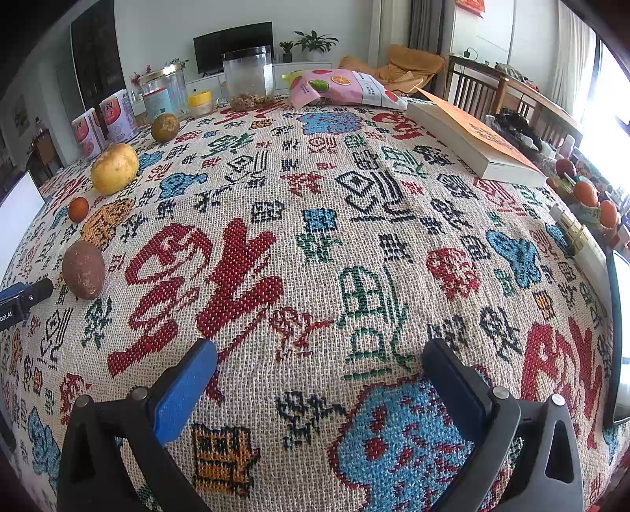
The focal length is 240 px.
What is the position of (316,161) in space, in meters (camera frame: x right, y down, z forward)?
(-0.002, -0.104, 0.213)

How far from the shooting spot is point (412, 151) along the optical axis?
0.767ft

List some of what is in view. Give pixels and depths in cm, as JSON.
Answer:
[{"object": "thick orange-covered book", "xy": [472, 138], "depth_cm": 21.5}]

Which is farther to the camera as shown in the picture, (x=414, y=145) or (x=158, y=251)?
(x=414, y=145)

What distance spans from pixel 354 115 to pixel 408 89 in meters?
1.536

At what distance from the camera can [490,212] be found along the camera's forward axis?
0.175 m

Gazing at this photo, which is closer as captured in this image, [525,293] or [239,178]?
[525,293]

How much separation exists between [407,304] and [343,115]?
301mm

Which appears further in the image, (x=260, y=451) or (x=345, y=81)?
(x=345, y=81)

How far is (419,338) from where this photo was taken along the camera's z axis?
0.371 ft

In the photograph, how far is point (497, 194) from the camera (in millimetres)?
194

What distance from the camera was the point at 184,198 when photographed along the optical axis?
0.600 ft

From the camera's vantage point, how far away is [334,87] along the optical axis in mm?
299

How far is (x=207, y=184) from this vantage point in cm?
19.8

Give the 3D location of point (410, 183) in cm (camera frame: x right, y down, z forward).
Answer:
(7.8, -7.5, 18.8)

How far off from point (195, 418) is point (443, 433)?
116 millimetres

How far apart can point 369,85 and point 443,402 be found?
44.0 cm

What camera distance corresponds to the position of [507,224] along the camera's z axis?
167mm
